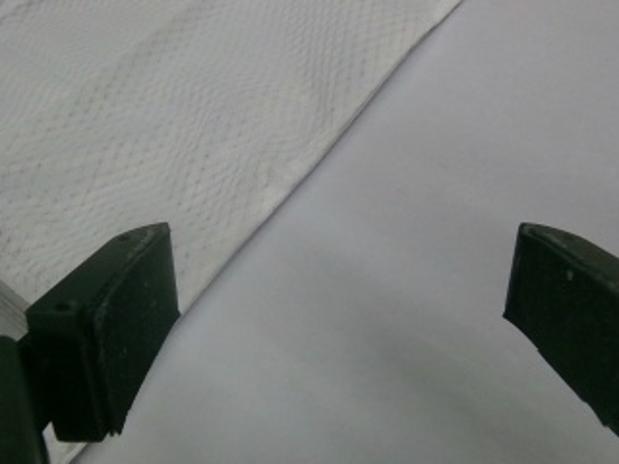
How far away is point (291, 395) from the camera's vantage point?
14.2 cm

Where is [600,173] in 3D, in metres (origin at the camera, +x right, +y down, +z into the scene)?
(0.117, -0.024, 0.165)

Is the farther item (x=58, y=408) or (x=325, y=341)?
(x=325, y=341)

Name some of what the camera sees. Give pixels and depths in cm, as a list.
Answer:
- bag (130,136): 21.9 cm

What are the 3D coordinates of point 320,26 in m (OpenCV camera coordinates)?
(0.006, -0.118, 0.239)

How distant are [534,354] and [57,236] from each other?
0.647ft

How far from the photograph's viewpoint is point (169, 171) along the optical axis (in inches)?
7.97

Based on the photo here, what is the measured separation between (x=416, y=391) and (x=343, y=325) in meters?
0.033

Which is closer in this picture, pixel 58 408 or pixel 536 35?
pixel 58 408

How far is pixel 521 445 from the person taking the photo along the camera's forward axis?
122 millimetres

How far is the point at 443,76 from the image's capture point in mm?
208

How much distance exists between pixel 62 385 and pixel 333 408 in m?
0.092

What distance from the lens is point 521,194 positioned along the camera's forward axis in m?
0.166

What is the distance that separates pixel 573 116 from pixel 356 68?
104 mm

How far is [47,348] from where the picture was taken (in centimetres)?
6.4

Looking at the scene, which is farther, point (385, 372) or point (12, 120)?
point (12, 120)

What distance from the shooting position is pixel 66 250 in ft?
0.605

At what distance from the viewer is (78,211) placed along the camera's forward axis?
19.5 cm
